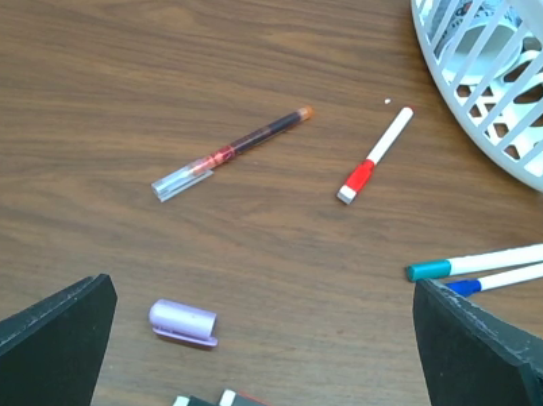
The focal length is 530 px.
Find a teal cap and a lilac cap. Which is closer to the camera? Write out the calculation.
Teal cap: pixel (434, 267), depth ≈ 37.9 cm
Lilac cap: pixel (178, 321), depth ≈ 32.1 cm
Depths: 32.1 < 37.9
Closer to the camera: lilac cap
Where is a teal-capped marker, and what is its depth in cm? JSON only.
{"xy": [530, 254], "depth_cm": 39.9}
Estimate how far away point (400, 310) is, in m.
0.371
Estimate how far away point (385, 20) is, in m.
0.494
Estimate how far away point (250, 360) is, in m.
0.338
